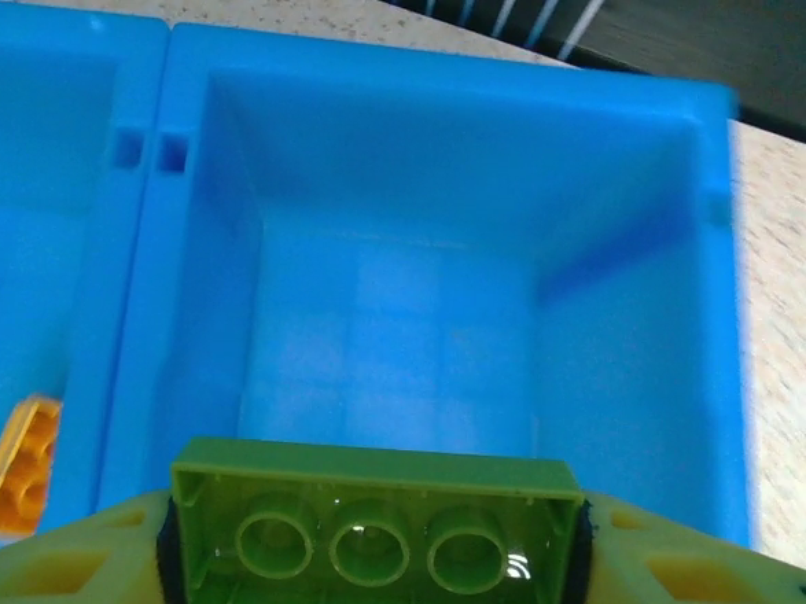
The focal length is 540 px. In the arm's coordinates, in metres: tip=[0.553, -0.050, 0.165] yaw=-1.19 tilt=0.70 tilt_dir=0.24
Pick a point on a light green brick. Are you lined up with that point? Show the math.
Light green brick: at (375, 551)
Where the gripper would land if lowered vertically: (373, 524)
Offset right in the image ~ 0.000 m
Offset up in the image ~ -0.003 m
Image right, in the arm's axes = (cos(yaw), sin(yaw)) = (cos(-1.19), sin(-1.19)) = (0.372, -0.928)
Image up, in the arm's axes = (-sin(yaw), cos(yaw)) = (0.928, 0.372)
Move = offset right * image right + offset up * image up = 0.000 * (0.372, -0.928) + (-0.003) * (0.928, 0.372) = (-0.003, -0.001) m
Target = tip + move = (0.553, -0.050) + (-0.003, -0.001) = (0.550, -0.051) m
Distance to move = sqrt((-0.003)**2 + (-0.001)**2) = 0.003 m
Lined up (within 0.02 m)? 0.003 < 0.02, so yes
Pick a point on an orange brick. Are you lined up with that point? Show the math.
Orange brick: at (14, 466)
Where the gripper would land if lowered vertically: (373, 524)
Offset right in the image ~ -0.117 m
Offset up in the image ~ 0.006 m
Image right, in the arm's axes = (cos(yaw), sin(yaw)) = (cos(-1.19), sin(-1.19)) = (0.372, -0.928)
Image up, in the arm's axes = (-sin(yaw), cos(yaw)) = (0.928, 0.372)
Move = offset right * image right + offset up * image up = -0.117 * (0.372, -0.928) + 0.006 * (0.928, 0.372) = (-0.038, 0.111) m
Target = tip + move = (0.553, -0.050) + (-0.038, 0.111) = (0.515, 0.061) m
Distance to move = sqrt((-0.038)**2 + 0.111**2) = 0.117 m
Lined up (within 0.02 m)? 0.117 >= 0.02, so no
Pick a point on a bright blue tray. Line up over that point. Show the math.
Bright blue tray: at (477, 67)
Where the gripper would land if lowered vertically: (373, 524)
Offset right in the image ~ 0.030 m
Offset up in the image ~ 0.113 m
Image right, in the arm's axes = (cos(yaw), sin(yaw)) = (cos(-1.19), sin(-1.19)) = (0.372, -0.928)
Image up, in the arm's axes = (-sin(yaw), cos(yaw)) = (0.928, 0.372)
Move = offset right * image right + offset up * image up = 0.030 * (0.372, -0.928) + 0.113 * (0.928, 0.372) = (0.116, 0.014) m
Target = tip + move = (0.553, -0.050) + (0.116, 0.014) = (0.669, -0.036) m
Distance to move = sqrt(0.116**2 + 0.014**2) = 0.117 m
Lined up before moving (within 0.02 m)? 0.117 >= 0.02, so no
